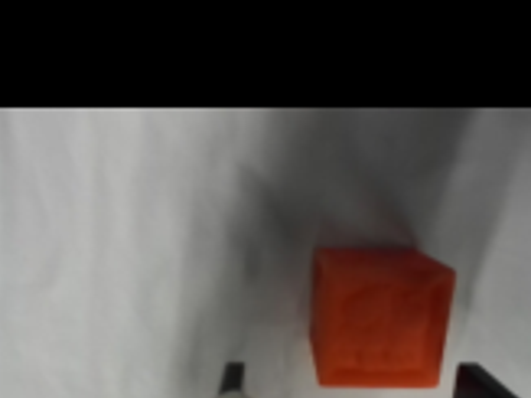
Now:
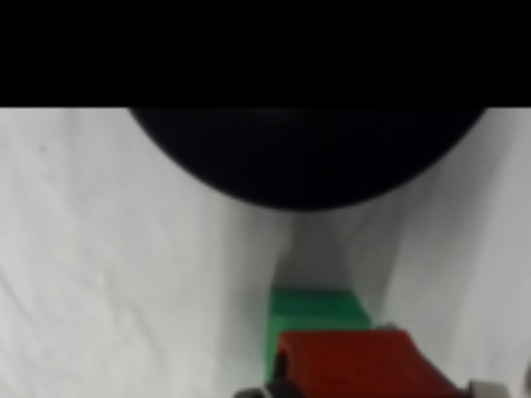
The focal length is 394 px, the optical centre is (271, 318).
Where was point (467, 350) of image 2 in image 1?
out of view
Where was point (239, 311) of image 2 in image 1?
out of view
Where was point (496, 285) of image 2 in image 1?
out of view
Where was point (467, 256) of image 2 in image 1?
out of view
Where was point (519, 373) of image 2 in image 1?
out of view
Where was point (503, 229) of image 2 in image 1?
out of view
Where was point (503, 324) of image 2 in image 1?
out of view
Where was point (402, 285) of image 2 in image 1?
out of view
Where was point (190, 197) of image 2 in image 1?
out of view
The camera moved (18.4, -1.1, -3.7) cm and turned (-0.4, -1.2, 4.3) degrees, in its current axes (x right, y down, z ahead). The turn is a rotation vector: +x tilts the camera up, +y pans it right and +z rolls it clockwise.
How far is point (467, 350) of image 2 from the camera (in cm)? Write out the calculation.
Match in image 1: out of view, so can't triangulate
Depth by eye ≈ 26.1 cm
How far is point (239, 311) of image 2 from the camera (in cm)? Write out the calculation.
Match in image 1: out of view, so can't triangulate
Depth by eye ≈ 25.3 cm
